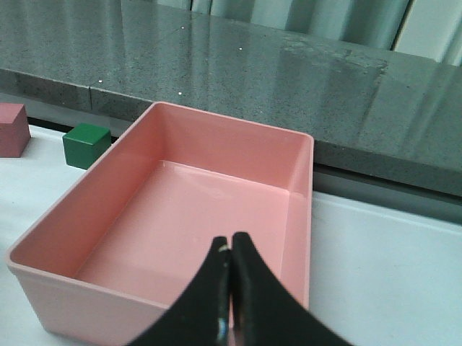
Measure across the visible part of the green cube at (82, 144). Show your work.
Actual size ≈ 7.2 cm
Opposite edges: (66, 161), (100, 127)
Apparent size = sqrt((100 - 66)^2 + (161 - 127)^2) = 48 px
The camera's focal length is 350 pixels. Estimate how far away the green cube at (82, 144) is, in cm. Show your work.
Distance from the camera = focal length * actual size / apparent size = 350 * 7.2 / 48 = 52.5 cm
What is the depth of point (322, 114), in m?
0.59
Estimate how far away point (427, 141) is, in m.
0.55
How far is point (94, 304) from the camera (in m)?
0.28
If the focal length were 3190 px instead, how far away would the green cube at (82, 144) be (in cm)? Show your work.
Distance from the camera = focal length * actual size / apparent size = 3190 * 7.2 / 48 = 478.5 cm
